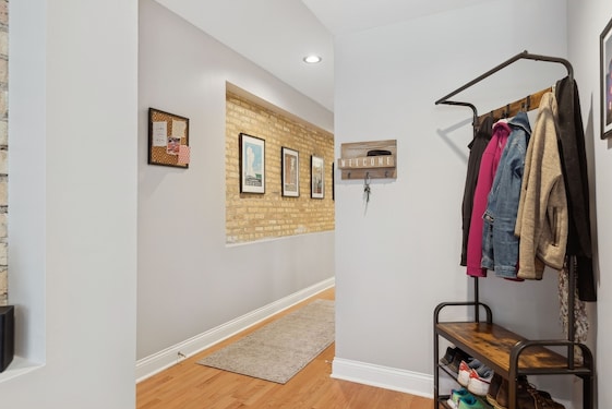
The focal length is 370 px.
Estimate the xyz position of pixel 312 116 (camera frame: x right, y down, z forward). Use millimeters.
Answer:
(84, -1226, 5164)

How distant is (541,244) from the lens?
1528mm

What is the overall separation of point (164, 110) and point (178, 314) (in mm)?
1550

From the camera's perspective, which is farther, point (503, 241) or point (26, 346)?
point (503, 241)

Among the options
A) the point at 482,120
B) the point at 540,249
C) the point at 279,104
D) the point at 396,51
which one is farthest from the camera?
the point at 279,104

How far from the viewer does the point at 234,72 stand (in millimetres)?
3551

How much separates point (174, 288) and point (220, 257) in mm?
629

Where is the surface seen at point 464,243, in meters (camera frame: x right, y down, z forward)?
(0.86, 0.21, 2.06)

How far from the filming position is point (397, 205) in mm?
2466

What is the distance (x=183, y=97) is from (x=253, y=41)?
0.92 metres

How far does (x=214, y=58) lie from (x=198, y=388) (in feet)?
8.72

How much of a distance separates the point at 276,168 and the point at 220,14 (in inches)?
80.1

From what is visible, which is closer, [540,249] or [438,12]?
[540,249]

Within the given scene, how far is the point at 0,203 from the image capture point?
103 cm

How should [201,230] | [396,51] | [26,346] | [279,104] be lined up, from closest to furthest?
[26,346] → [396,51] → [201,230] → [279,104]

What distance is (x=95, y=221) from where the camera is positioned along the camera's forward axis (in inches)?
44.2

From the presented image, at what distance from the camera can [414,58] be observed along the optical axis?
2441 mm

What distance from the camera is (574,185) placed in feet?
4.92

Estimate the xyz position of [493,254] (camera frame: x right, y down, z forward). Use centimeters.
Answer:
(85, 23, 173)

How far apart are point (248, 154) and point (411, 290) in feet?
7.67

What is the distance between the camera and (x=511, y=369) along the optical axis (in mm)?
1495

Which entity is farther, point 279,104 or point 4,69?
point 279,104

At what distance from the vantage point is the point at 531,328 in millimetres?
2099
